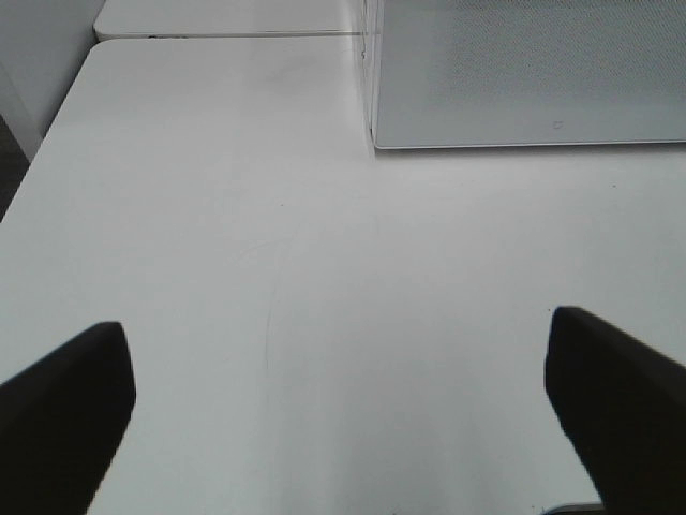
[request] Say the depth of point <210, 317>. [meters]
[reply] About 0.425 meters.
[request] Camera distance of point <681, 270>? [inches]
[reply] Somewhere near 17.8 inches.
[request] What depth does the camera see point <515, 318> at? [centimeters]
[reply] 42.3 centimeters, roughly.
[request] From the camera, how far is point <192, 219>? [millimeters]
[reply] Depth: 495 millimeters.
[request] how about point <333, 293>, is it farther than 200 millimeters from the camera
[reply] Yep.
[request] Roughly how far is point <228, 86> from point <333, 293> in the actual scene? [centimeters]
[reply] That's roughly 32.6 centimeters.
